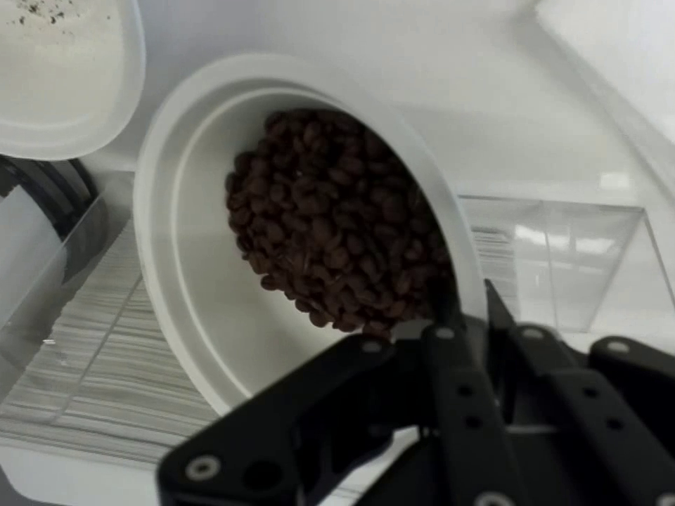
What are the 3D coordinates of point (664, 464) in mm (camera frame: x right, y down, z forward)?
(48, 31, 74)

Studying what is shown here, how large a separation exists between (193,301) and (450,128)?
0.146 metres

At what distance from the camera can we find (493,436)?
0.084 m

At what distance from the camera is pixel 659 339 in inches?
13.74

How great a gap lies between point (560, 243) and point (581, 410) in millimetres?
229

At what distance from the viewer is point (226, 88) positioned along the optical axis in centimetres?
16.0

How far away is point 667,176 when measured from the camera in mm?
241

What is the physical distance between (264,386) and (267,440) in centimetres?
13.3

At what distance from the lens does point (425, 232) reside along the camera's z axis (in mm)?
167

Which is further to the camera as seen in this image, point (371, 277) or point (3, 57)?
point (3, 57)

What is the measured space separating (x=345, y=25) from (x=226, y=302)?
0.131 meters

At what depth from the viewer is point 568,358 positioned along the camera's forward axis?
0.376 feet

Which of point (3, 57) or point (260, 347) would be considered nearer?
point (260, 347)

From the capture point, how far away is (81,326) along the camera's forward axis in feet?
0.937

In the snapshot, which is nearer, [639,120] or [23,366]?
[639,120]

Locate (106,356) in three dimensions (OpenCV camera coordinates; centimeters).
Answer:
(-11.7, 5.3, 26.8)

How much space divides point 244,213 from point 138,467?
125mm

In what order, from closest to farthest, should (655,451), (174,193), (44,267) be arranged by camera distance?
(655,451)
(174,193)
(44,267)

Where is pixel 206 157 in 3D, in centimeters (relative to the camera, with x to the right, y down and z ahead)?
(-4.8, -3.5, 19.3)

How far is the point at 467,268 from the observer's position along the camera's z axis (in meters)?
0.139

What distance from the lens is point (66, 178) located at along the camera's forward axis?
0.312 meters

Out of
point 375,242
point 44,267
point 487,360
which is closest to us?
point 487,360
